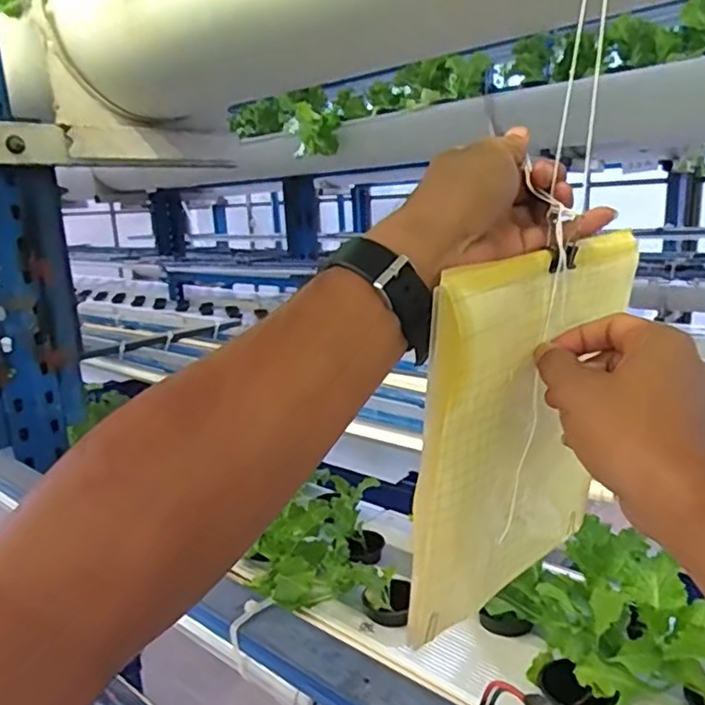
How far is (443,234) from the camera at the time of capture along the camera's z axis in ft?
1.042

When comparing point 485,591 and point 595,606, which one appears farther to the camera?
point 595,606

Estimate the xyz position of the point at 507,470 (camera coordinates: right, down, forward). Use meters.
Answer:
(0.100, 0.075, 0.392)

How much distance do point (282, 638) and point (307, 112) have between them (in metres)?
2.105

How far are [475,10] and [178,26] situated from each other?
101.8cm

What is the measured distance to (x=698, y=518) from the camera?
24.3cm

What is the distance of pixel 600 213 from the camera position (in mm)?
366

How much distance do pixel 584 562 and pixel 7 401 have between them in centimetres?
86.9

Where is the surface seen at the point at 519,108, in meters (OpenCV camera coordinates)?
(0.507, -0.737, 1.866)

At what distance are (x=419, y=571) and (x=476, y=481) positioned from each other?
0.216 ft

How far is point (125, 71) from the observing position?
3.014 feet

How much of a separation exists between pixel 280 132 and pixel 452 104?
0.788 m

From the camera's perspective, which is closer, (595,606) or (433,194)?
(433,194)

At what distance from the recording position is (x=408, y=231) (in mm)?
312

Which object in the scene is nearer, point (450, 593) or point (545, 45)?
point (450, 593)

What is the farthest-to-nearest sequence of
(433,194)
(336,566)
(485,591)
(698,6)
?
(698,6) > (336,566) > (485,591) > (433,194)

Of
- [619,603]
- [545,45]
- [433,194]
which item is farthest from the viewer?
[545,45]

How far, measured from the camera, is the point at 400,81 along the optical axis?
2.064 m

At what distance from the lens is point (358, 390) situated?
30.0 cm

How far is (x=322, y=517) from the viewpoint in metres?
0.844

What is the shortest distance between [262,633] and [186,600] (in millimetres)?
116

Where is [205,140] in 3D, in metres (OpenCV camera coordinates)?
(-0.261, -0.378, 1.109)

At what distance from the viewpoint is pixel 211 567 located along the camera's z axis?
0.262 meters
